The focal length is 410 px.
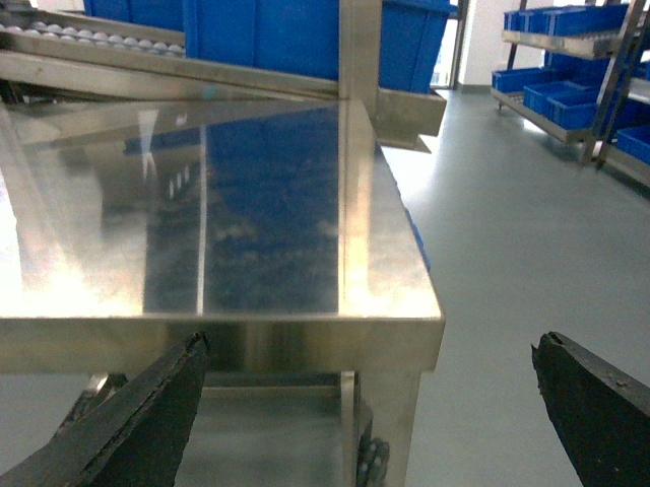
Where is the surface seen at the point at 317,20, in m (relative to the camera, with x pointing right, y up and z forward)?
(-0.025, 0.399, 0.691)

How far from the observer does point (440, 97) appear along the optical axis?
740 mm

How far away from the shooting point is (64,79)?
67.6cm

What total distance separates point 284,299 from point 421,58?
2.159 feet

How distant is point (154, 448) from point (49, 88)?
0.832 meters

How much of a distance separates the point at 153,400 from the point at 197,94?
0.704 meters

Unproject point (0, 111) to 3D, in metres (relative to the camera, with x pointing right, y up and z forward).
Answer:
(-0.505, 0.217, 0.615)

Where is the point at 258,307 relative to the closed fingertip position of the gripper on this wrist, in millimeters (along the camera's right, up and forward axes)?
(-47, -5, 107)

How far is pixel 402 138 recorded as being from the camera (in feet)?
2.546

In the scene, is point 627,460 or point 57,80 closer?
point 627,460

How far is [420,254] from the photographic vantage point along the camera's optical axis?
0.829ft

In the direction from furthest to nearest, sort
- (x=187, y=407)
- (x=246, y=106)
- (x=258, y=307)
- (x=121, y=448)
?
(x=246, y=106), (x=258, y=307), (x=187, y=407), (x=121, y=448)

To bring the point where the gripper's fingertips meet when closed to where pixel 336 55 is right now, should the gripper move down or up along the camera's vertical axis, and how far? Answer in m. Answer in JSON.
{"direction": "up", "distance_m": 0.375}

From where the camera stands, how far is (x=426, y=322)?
7.98 inches

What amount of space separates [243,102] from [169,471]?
2.151ft

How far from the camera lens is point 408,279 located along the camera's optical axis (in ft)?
0.748

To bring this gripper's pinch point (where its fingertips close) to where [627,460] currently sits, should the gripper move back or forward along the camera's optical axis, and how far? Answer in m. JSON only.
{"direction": "back", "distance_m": 0.029}

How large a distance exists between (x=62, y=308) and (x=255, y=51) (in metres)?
0.651

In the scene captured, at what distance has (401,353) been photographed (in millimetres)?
212

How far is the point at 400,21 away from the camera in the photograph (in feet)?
2.258

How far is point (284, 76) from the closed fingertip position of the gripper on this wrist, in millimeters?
689

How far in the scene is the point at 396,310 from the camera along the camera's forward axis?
205 millimetres

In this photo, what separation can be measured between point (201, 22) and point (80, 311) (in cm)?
67.2

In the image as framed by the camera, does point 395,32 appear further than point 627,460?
Yes

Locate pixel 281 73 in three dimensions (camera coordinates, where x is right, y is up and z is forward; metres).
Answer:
(-0.087, 0.312, 0.700)

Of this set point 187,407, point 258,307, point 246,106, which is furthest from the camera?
point 246,106

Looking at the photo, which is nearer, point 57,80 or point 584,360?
point 584,360
